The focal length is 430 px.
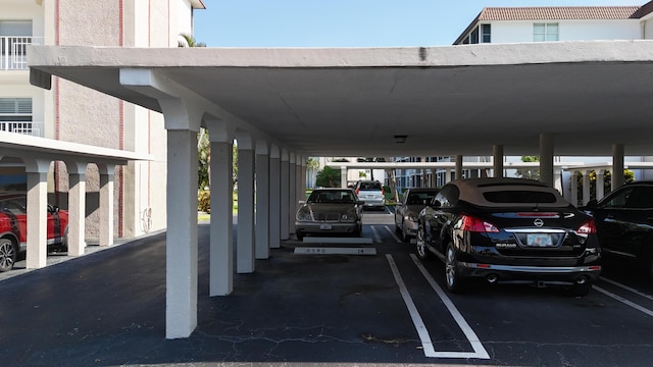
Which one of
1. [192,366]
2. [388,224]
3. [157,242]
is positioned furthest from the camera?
[388,224]

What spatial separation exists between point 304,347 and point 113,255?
7857mm

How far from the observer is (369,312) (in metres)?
5.73

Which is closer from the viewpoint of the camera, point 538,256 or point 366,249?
point 538,256

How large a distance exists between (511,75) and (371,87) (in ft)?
4.82

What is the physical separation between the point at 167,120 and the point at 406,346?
3.63 m

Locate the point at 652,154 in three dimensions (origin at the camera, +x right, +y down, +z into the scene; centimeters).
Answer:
(1356, -121, 1797)

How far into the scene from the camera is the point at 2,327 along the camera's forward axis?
17.5 ft

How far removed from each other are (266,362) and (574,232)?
13.8 feet

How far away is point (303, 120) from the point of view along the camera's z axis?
763 centimetres

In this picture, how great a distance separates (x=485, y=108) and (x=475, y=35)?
83.0 feet

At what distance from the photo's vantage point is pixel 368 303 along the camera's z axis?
20.2 ft

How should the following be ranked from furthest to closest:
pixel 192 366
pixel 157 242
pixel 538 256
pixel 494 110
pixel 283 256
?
pixel 157 242, pixel 283 256, pixel 494 110, pixel 538 256, pixel 192 366

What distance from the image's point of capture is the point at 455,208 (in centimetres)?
680

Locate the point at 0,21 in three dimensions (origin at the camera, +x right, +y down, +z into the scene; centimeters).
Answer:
(-1151, -571, 1525)

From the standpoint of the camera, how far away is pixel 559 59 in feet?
12.8

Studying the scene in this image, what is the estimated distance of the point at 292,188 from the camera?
1406cm

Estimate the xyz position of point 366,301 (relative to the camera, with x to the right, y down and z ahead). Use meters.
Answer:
(0.59, 1.71, 6.27)

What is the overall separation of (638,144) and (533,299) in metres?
9.74

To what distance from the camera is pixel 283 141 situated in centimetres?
1123

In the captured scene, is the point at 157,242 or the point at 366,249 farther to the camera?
the point at 157,242

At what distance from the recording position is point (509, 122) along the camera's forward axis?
27.2ft

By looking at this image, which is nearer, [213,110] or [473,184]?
[213,110]
